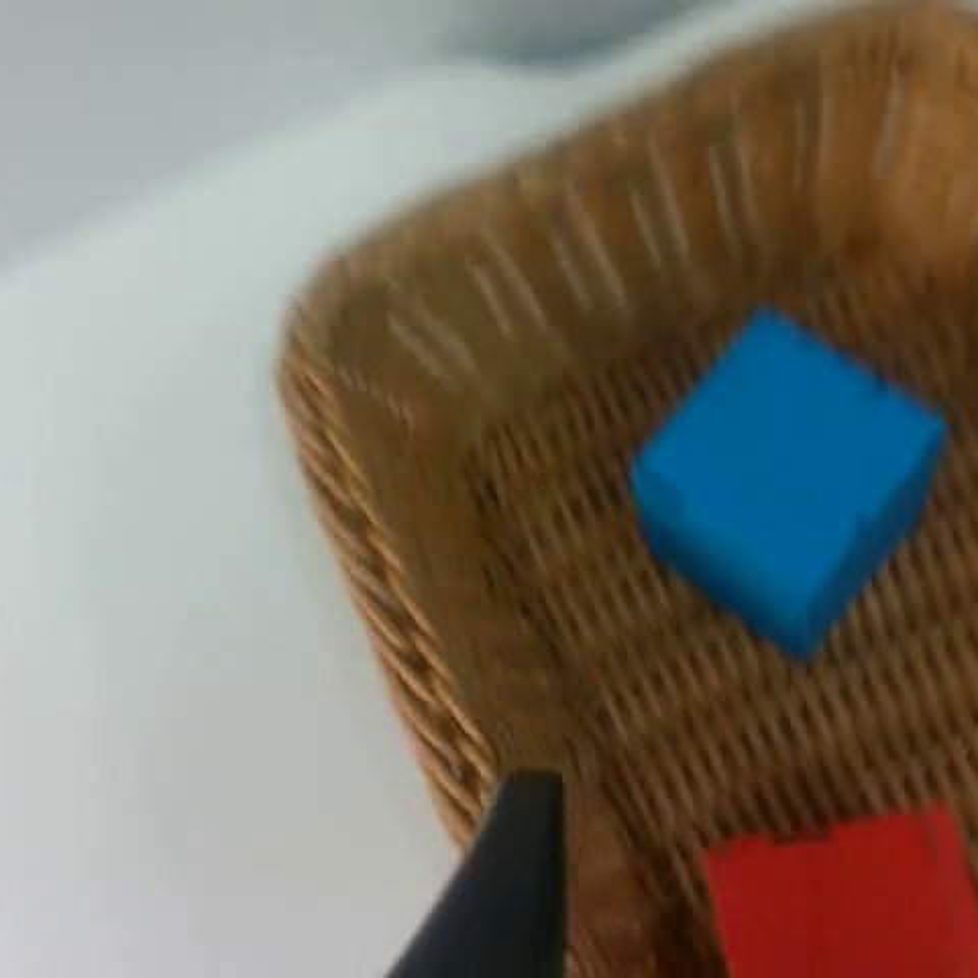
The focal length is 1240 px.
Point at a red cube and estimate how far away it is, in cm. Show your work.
Pixel: (868, 897)
Opposite edges: (722, 931), (975, 890)
Size in the image = √((975 - 722)² + (931 - 890)²) = 256 px
Physical size ≈ 4.9 cm
Distance = focal length · physical size / size in the image = 1240 · 4.9 / 256 = 23.7 cm
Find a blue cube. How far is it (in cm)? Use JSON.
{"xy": [783, 479], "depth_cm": 27.4}
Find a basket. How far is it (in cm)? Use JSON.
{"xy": [887, 174], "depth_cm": 32.9}
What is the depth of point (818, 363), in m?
0.281
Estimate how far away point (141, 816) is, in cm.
34.1
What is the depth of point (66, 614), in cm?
36.5
